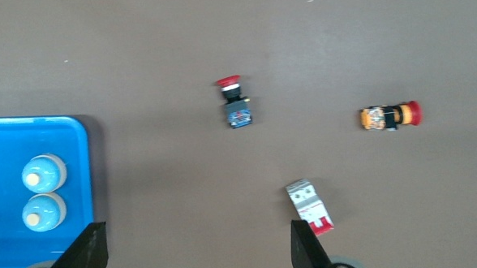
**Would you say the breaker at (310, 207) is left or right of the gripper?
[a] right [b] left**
a

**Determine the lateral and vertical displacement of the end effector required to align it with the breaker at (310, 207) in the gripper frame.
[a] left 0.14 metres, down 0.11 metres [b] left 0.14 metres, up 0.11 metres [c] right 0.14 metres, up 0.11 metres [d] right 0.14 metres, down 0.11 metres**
d

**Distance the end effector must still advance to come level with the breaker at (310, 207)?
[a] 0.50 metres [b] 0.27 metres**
b

